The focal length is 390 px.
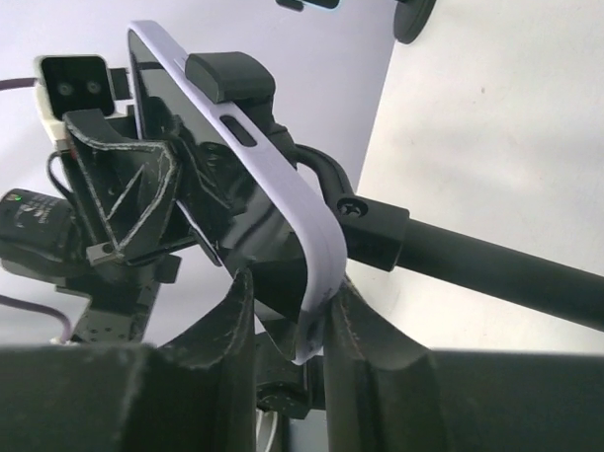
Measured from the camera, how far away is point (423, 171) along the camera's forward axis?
433 mm

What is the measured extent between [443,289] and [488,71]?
7.92 inches

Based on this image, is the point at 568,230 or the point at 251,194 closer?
the point at 251,194

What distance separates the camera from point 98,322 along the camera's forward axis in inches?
13.13

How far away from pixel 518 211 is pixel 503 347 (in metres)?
0.097

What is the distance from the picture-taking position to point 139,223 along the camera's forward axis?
195 mm

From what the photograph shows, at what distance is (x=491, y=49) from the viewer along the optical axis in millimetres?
347

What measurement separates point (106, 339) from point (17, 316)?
508 mm

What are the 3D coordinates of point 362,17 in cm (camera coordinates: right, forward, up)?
(10.4, 66.6, 36.2)

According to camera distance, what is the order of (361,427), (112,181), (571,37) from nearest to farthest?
(361,427)
(112,181)
(571,37)

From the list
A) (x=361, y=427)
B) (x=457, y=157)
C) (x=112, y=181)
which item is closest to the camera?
(x=361, y=427)

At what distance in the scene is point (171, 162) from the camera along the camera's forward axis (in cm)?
16.9

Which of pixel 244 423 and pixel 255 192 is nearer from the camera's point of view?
pixel 244 423

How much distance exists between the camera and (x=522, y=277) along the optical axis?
122 millimetres

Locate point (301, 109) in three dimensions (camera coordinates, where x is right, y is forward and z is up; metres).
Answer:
(-0.002, 0.690, 0.209)

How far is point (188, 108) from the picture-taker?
138 mm

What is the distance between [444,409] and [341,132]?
27.83 inches

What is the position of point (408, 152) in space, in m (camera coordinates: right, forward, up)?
(0.133, 0.482, 0.092)

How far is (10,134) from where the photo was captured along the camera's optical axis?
61.5 centimetres

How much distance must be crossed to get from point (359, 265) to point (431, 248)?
1.516 feet

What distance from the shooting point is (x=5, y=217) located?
28.0cm

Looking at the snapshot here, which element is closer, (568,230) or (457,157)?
(568,230)

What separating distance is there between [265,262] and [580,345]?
195 mm
